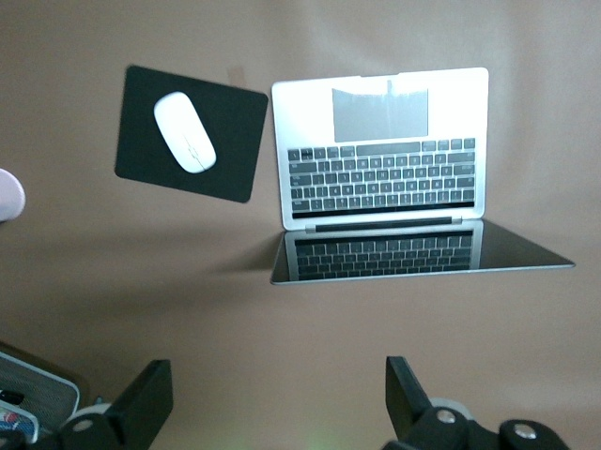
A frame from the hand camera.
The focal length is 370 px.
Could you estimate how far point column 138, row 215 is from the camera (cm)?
55.5cm
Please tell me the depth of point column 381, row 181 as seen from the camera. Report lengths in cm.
53.5cm
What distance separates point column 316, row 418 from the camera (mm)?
621mm
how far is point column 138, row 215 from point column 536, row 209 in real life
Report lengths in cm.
60.5cm
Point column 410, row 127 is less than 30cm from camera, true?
no
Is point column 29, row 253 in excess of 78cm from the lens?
no
